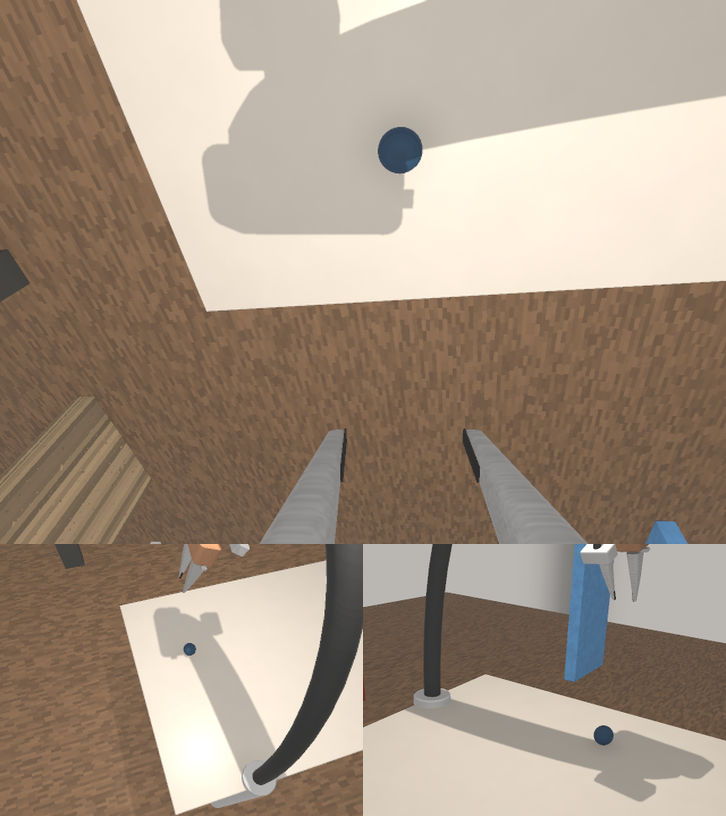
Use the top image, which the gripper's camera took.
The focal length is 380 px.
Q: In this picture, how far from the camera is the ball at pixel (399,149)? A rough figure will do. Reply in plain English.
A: Looks like 34 centimetres.
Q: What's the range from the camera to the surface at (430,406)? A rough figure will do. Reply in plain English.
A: Its depth is about 178 centimetres.
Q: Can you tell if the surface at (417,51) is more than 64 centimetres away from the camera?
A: No.
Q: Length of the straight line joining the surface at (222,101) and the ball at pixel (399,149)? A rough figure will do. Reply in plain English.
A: 19 centimetres or so.
